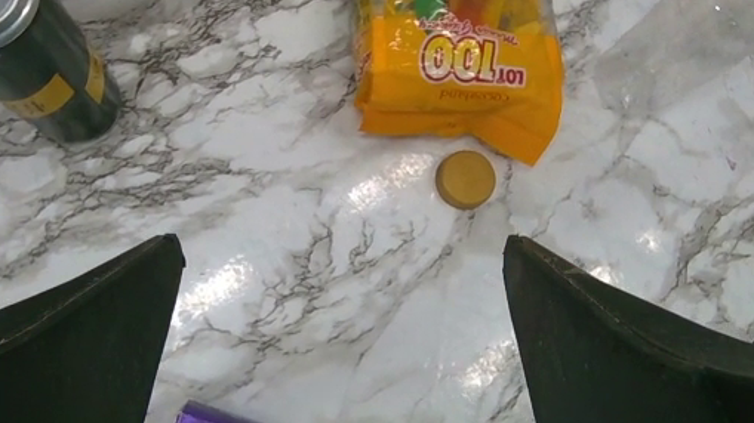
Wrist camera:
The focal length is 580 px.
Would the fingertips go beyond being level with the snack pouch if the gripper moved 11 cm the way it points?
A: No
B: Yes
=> A: No
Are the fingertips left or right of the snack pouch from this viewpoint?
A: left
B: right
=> A: left
